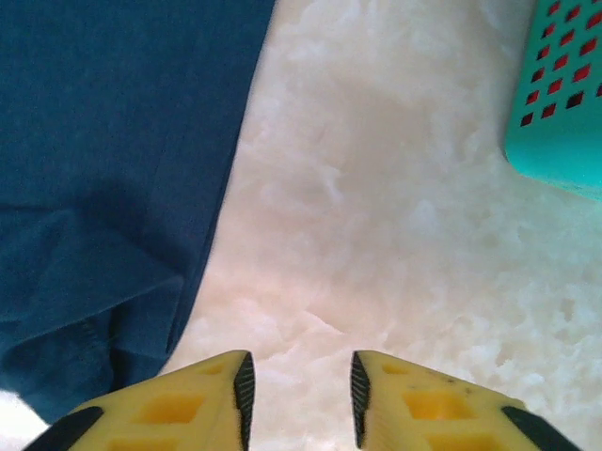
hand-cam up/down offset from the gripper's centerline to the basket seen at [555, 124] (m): up by 0.046
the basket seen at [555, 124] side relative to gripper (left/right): right
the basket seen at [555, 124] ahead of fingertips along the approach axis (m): 0.085
